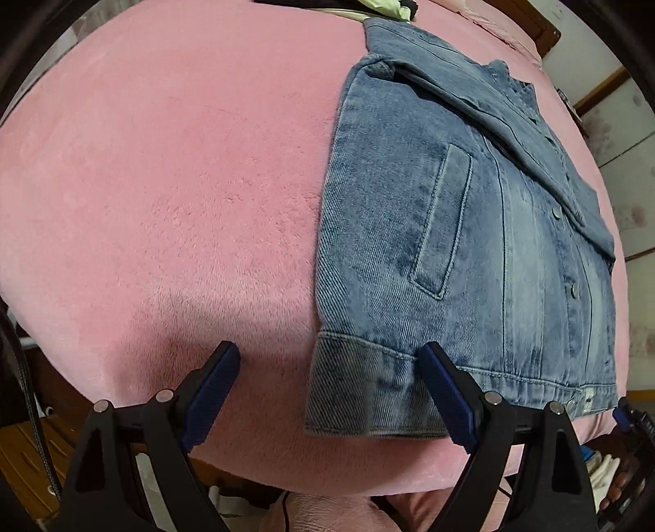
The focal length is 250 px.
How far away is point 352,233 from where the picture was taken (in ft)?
0.438

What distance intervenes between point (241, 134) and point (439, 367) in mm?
161

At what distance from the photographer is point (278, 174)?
0.130 meters

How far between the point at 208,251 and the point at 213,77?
0.453 ft

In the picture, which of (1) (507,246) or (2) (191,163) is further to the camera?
(1) (507,246)

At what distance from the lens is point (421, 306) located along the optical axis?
0.133 meters

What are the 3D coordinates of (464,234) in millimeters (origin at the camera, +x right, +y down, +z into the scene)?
(94, -29, 154)

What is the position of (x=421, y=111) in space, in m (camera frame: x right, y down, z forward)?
(0.084, -0.146, 0.177)

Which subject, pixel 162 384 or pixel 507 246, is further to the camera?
pixel 507 246

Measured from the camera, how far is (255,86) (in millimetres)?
137

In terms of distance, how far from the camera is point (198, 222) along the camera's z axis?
4.44 inches

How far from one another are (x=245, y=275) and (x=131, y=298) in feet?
0.198

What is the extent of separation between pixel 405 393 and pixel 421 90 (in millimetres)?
266

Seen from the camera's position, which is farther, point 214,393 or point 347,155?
point 347,155

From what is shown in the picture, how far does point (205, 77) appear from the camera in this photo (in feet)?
0.418

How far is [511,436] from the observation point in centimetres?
4.7

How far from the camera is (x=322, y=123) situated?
5.75 inches

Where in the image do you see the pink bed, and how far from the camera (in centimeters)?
(164, 184), 11.1 centimeters

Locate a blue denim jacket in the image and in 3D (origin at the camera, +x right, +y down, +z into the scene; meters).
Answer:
(463, 262), at (0.089, -0.010, 0.148)
